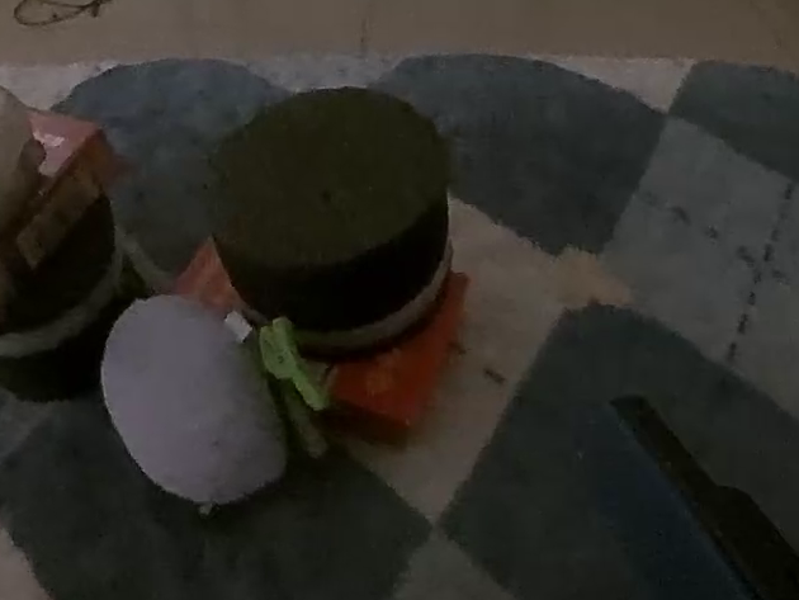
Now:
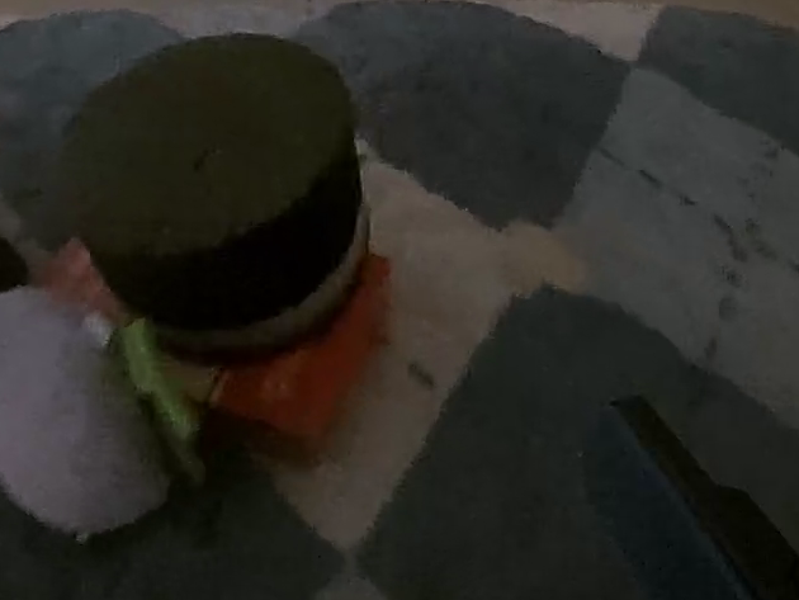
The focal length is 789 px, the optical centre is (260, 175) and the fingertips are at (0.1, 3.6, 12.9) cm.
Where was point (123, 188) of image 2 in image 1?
[270, 213]
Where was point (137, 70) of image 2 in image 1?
[263, 117]
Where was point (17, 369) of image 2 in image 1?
[164, 363]
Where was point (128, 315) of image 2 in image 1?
[262, 318]
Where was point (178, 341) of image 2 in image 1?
[302, 340]
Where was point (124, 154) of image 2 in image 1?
[258, 186]
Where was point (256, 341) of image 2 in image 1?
[363, 342]
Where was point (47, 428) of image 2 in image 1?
[190, 414]
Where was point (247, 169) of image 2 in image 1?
[366, 201]
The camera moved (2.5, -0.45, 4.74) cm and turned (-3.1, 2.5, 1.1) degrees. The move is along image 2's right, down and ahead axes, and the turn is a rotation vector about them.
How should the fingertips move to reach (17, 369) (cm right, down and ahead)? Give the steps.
Same point in image 1: (164, 363)
Lens distortion: too large to triangulate
Depth by eye ≈ 19.8 cm
Right of the camera ≈ -6.5 cm
Down from the camera ≈ 5.2 cm
Offset = (right, down, depth) − fingertips = (-6.5, 5.2, 19.8) − (0.1, 3.6, 12.9) = (-6.6, 1.6, 6.9) cm
Would closing now pinch that exact spot? no
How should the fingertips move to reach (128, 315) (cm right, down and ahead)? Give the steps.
Same point in image 1: (262, 318)
Lens distortion: small
Without the rotation = (262, 318) rotated by (3.1, -2.5, -1.1) degrees = (230, 275)
Parallax in x = 230 − 128 = 102 px
Pixels from centre = 230 − 260 = -30 px
Depth = (focal length × move right − pixels from centre × move ahead) / parallax = (789 × 2.5 − (-30) × 4.74) / 102 = (1972.5 − (-142.2)) / 102 = 2114.7 / 102 = 20.7 cm
Right of the camera = (x − centre x) × depth / focal length = (128 − 260) × 20.7 / 789 = -3.5 cm
Down from the camera = (y − centre y) × depth / focal length = (315 − 175) × 20.7 / 789 = 3.7 cm
Offset = (right, down, depth) − fingertips = (-3.5, 3.7, 20.7) − (0.1, 3.6, 12.9) = (-3.6, 0.1, 7.8) cm
Would closing now pinch that exact spot? no
